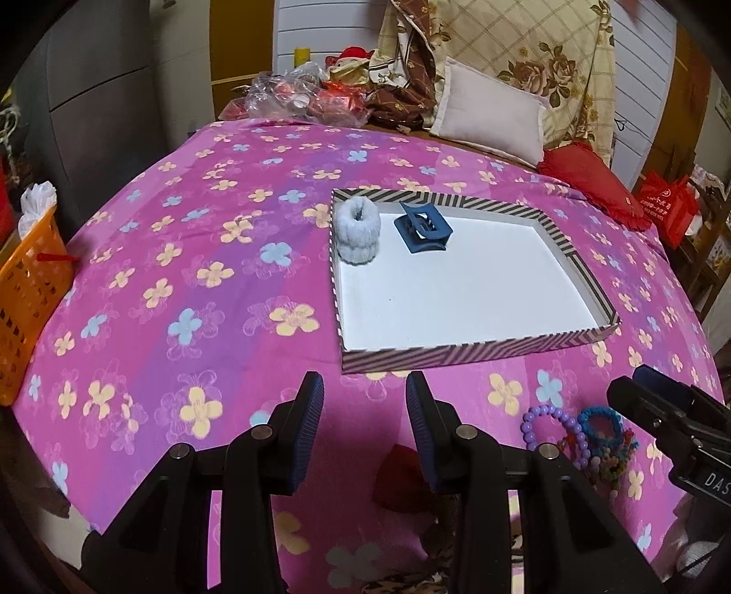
The range from the camera to the fluffy white scrunchie @ <348, 234> is 25.8 centimeters.
The range from the camera to the red cushion @ <572, 163> is 62.0 centimeters.
The range from the camera to the white pillow @ <480, 112> is 70.5 centimeters.
The fluffy white scrunchie @ <348, 234> is approximately 4.5 centimeters in width.
Measured point to point, the red cushion @ <572, 163> and the fluffy white scrunchie @ <348, 234> are 84.6 centimeters apart.
